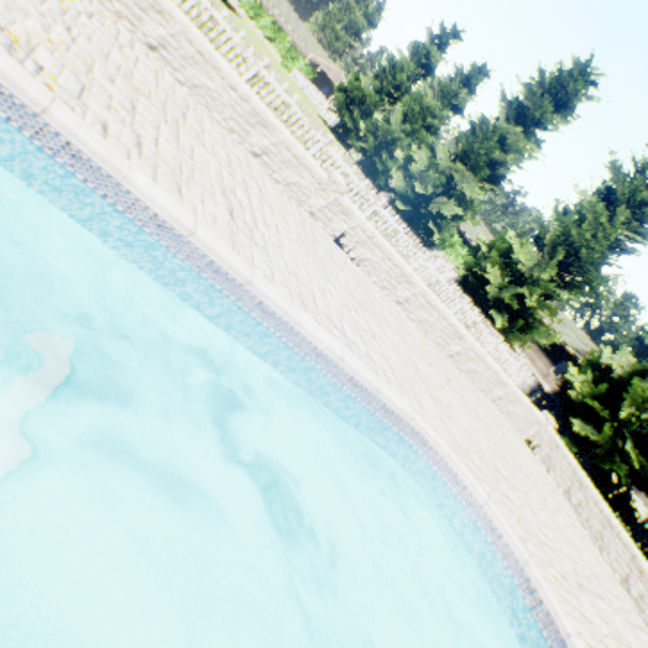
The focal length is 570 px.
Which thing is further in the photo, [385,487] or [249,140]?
[249,140]

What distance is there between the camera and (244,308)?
6507mm

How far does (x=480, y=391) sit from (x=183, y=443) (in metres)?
10.4

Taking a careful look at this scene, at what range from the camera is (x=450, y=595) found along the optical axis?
29.1 feet

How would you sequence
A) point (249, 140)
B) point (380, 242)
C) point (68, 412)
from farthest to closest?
1. point (380, 242)
2. point (249, 140)
3. point (68, 412)

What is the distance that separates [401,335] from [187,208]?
650cm

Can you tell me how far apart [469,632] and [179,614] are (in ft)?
14.2

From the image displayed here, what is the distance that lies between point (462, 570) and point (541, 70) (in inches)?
1049

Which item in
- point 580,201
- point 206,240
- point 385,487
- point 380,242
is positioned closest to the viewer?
point 206,240

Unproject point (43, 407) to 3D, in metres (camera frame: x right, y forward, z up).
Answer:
(-2.94, 6.57, -0.82)

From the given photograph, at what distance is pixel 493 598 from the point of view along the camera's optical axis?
8.57 meters

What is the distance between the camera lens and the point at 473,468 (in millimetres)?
9385

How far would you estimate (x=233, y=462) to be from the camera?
800 cm

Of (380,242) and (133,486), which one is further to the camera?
(380,242)

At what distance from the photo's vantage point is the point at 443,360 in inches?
553

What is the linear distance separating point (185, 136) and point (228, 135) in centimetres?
254

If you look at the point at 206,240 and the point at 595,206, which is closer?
the point at 206,240

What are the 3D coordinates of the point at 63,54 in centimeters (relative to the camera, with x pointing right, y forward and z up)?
(-271, 588, 283)

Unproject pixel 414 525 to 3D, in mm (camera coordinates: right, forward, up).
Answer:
(1393, 9024, -2930)

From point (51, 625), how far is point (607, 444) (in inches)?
662

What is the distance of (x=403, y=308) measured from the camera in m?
13.6

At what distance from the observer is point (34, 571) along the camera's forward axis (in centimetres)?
544

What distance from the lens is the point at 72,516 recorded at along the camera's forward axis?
6.07 meters
